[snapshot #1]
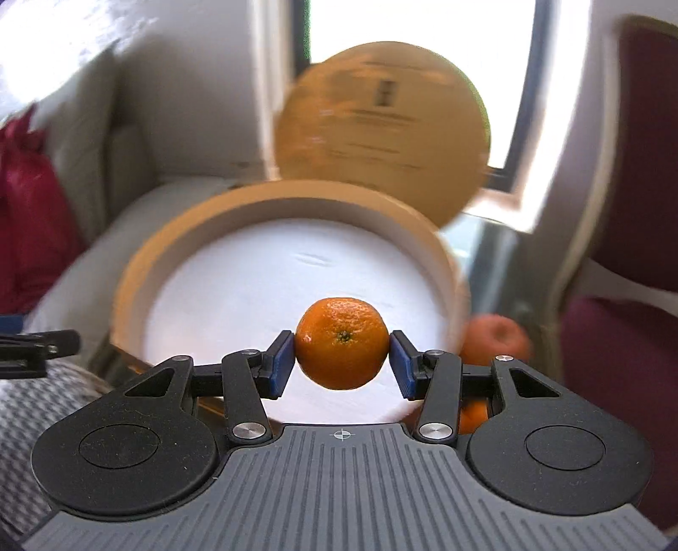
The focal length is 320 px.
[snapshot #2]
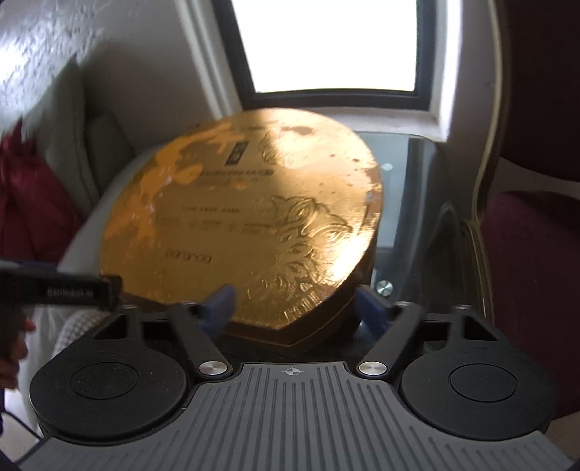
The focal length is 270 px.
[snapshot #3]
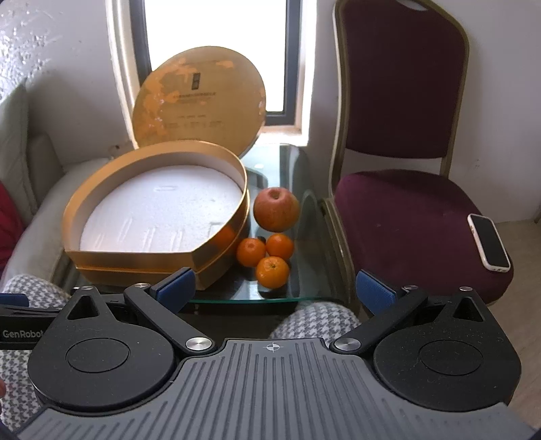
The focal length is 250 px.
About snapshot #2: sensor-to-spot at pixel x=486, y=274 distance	33.3 cm.
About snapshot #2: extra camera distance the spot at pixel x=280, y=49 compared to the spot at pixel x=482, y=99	18.6 cm.
